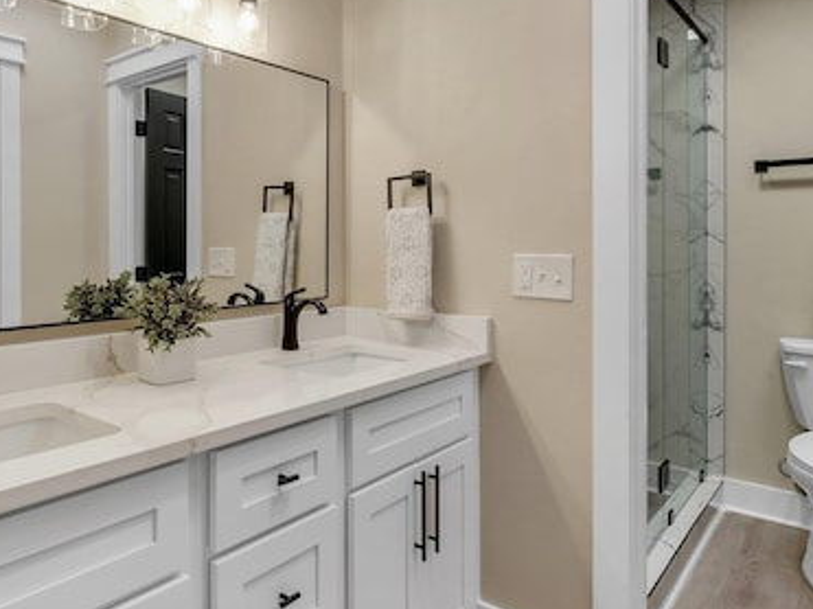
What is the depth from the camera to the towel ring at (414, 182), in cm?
210.1
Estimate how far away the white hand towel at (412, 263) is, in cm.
202.9
